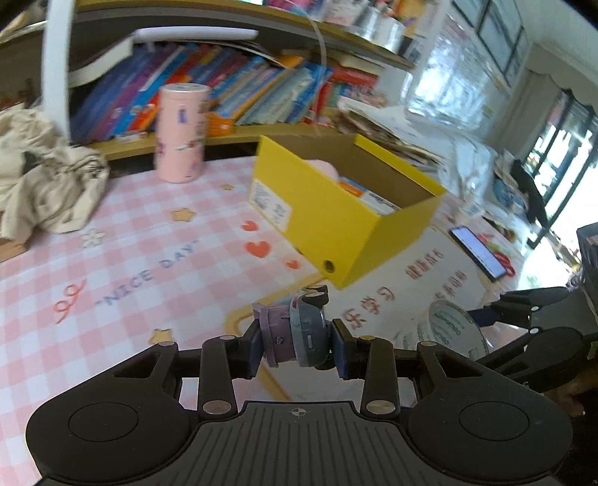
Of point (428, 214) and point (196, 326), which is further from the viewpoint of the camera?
point (428, 214)

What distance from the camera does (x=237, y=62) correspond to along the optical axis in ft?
1.58

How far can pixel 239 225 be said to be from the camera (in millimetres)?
401

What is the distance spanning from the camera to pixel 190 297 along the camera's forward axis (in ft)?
0.96

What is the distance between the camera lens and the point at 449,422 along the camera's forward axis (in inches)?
1.94

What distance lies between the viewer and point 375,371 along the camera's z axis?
0.08 m

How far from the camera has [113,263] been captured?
288 mm

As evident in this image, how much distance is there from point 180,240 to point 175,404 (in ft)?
1.06

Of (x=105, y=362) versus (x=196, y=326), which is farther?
(x=196, y=326)

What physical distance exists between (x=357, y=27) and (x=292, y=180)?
477 mm

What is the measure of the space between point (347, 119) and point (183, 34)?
1.729 ft

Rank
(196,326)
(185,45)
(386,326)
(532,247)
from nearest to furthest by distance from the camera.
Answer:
(196,326), (386,326), (185,45), (532,247)

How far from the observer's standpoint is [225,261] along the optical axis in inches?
13.55

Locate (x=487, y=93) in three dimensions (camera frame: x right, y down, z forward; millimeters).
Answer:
(1733, -1522, 1804)

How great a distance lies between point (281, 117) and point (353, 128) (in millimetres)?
202

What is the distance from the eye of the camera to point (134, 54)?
34.1cm

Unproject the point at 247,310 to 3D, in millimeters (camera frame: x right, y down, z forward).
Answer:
(-58, 57, 301)

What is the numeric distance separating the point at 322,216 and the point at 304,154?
0.17m

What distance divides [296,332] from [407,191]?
1.445ft

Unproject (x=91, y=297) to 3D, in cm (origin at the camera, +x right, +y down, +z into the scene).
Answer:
(-23.4, 4.4, 24.6)

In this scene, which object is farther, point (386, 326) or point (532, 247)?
point (532, 247)

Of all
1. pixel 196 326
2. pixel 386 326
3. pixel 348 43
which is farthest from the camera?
pixel 348 43

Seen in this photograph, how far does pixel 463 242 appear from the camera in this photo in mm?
551
